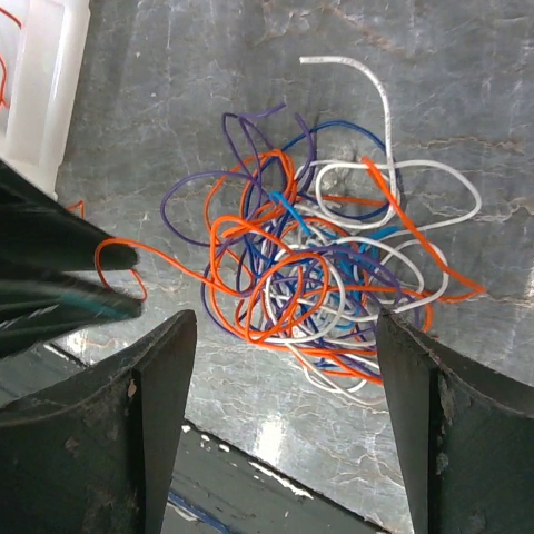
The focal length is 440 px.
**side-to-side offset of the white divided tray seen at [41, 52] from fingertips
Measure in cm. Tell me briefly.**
Roughly 12.9 centimeters to the left for the white divided tray seen at [41, 52].

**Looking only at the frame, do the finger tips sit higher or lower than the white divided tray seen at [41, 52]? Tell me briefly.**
In the frame, the finger tips appear lower than the white divided tray seen at [41, 52].

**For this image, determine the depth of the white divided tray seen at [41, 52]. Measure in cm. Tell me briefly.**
23.1 centimeters, roughly.

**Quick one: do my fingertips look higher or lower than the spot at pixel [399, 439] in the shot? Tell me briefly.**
In the shot, the fingertips appear higher than the spot at pixel [399, 439].

